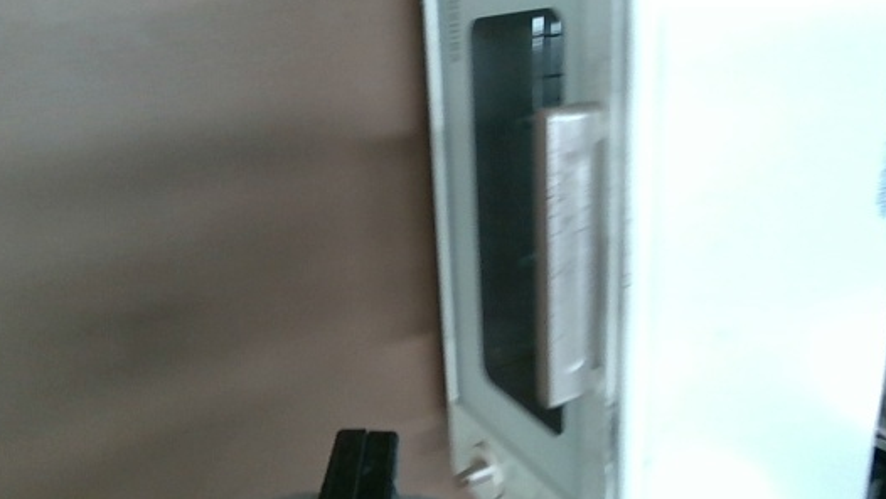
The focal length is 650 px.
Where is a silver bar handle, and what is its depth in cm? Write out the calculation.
Position in the image: (568, 253)
Opposite edges: (560, 405), (569, 109)
Apparent span = sqrt((569 - 560)**2 + (405 - 109)**2) = 296 px
Real span ~ 13.3 cm
Distance from the camera = focal length * real span / apparent span = 650 * 13.3 / 296 = 29.2 cm
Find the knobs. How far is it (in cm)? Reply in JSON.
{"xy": [474, 474], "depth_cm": 41.8}
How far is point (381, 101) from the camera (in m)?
0.427
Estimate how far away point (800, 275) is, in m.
0.324
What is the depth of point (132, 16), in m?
0.353
